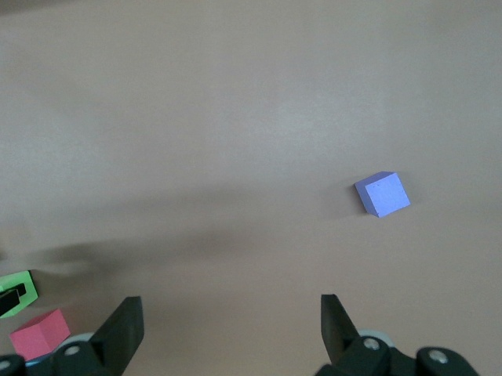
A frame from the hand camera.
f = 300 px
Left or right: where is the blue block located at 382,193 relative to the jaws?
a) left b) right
b
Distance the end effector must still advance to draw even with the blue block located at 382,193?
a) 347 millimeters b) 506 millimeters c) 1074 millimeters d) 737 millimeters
a
